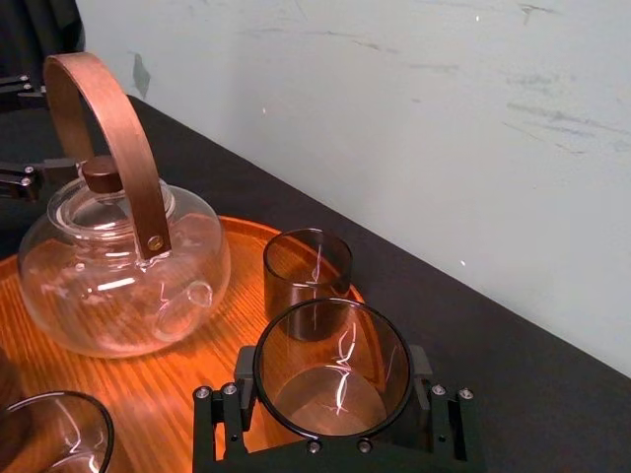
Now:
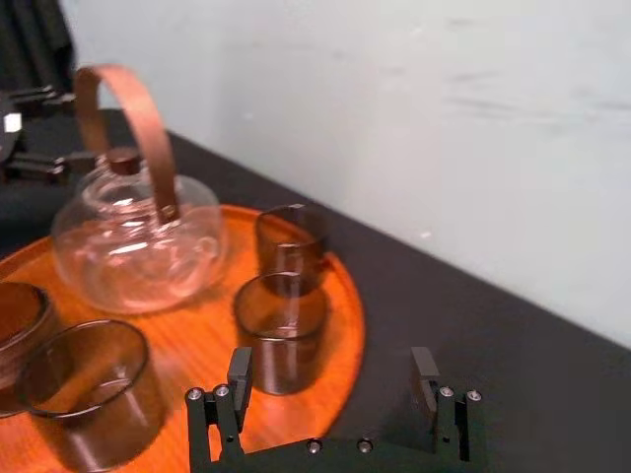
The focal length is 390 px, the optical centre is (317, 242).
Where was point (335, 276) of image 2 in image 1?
hidden
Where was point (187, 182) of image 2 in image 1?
[184, 198]
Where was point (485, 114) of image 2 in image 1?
[553, 126]
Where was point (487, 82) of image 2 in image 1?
[560, 86]
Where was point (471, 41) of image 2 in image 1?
[544, 33]
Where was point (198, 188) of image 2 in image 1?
[196, 205]
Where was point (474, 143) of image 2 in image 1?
[535, 160]
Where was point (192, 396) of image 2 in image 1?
on the gripper
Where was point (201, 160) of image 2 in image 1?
[209, 157]
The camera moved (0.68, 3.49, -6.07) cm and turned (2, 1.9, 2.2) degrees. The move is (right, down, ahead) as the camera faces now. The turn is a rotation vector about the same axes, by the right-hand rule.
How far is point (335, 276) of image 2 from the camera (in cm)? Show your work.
Same point in image 1: hidden, so can't triangulate
Depth by eye: about 37.6 cm
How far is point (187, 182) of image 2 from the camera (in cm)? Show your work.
Same point in image 1: (184, 198)
Lens distortion: small
With the camera's turn undone = (184, 198) rotated by (-2, -1.9, -2.2) degrees = (168, 217)
Parallax in y = 217 - 182 = 35 px
Pixels from centre = 217 - 242 = -25 px
Depth = (focal length * move down - pixels from centre * move ahead) / parallax = (390 * 3.49 - (-25) * (-6.07)) / 35 = (1361.1 - 151.75) / 35 = 1209.35 / 35 = 34.6 cm
